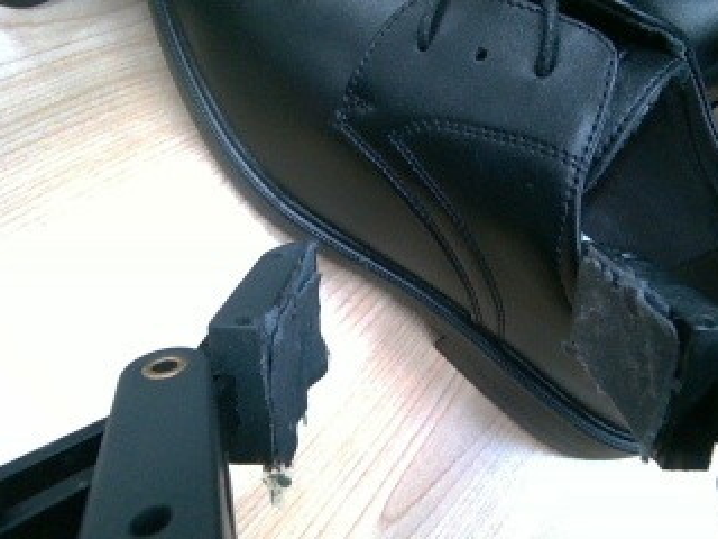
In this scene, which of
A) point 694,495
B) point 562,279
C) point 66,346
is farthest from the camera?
point 694,495

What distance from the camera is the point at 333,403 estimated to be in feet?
0.57

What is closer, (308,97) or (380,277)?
(308,97)

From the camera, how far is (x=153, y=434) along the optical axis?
0.194ft

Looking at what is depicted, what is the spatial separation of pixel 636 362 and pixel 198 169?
0.533 feet

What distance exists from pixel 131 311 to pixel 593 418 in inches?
6.21

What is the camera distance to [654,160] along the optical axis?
14.9 cm

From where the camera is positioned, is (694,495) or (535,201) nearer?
(535,201)

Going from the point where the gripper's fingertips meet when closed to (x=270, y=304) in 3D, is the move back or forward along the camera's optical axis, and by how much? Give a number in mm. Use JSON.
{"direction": "back", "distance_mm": 31}

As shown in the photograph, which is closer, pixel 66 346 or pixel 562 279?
pixel 562 279

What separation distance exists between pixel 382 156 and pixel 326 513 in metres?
0.12

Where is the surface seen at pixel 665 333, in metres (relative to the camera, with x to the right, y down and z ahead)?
(0.048, 0.010, 0.072)

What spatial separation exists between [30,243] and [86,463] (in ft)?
0.41

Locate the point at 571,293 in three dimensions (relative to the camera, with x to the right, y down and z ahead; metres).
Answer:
(0.046, 0.005, 0.102)

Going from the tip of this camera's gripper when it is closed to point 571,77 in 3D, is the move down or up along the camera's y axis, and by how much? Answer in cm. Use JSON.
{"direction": "up", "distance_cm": 4.8}

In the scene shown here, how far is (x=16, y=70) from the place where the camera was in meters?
0.18

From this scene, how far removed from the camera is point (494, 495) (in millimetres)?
175

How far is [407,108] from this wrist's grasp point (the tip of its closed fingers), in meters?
0.05

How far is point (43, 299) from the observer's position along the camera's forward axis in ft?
0.54

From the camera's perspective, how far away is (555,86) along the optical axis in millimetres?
115

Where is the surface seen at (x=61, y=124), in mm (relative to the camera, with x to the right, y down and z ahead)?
(-106, -52, 183)

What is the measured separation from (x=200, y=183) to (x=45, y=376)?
81 millimetres

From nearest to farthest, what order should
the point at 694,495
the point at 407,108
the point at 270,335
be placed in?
the point at 270,335 → the point at 407,108 → the point at 694,495

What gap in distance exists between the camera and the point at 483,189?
12.4 centimetres

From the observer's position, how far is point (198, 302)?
0.17 metres

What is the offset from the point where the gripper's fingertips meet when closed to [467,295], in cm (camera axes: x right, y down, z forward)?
(1.5, 0.6, 4.0)

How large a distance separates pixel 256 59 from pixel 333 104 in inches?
1.23
